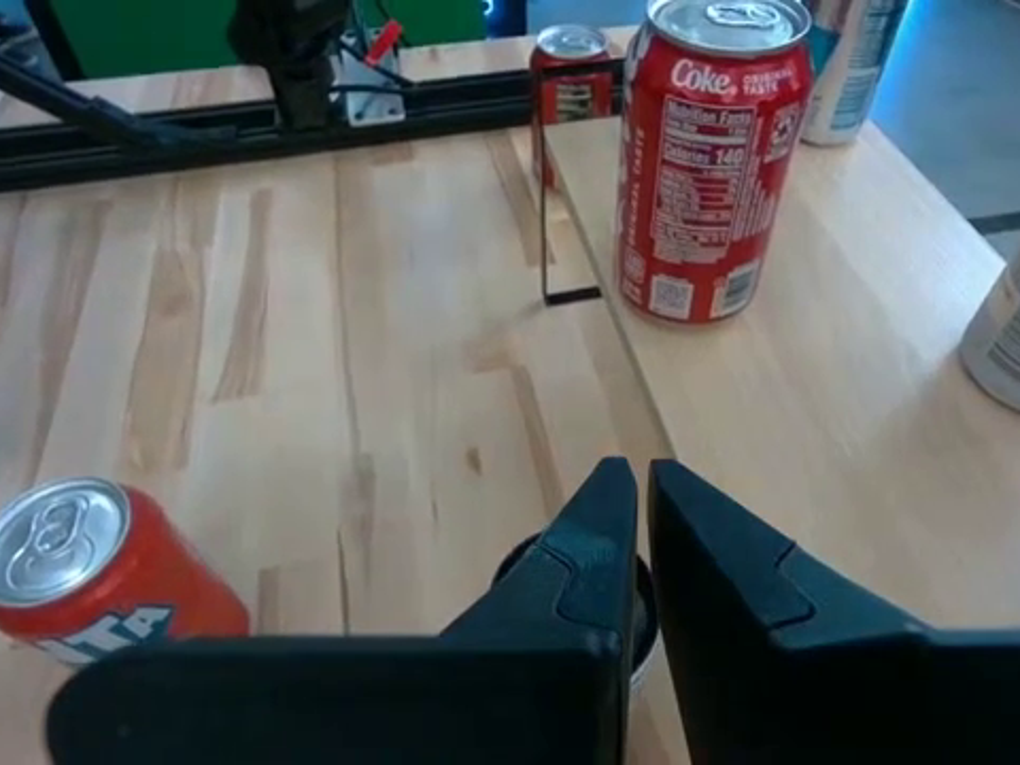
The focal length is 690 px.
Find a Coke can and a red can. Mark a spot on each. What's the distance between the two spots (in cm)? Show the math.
Coke can: pixel (717, 60), depth ~ 21.6 cm
Red can: pixel (94, 583), depth ~ 25.6 cm
Offset across the image ~ 28.8 cm
Depth offset = 25.6 - 21.6 = 4.0 cm
Distance = sqrt(offset across the image**2 + depth offset**2) = sqrt(28.8**2 + 4.0**2) = 29.1 cm
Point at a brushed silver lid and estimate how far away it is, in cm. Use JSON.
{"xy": [47, 545], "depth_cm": 26.2}
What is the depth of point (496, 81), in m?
0.694
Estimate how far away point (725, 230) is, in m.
0.256
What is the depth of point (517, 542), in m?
0.398
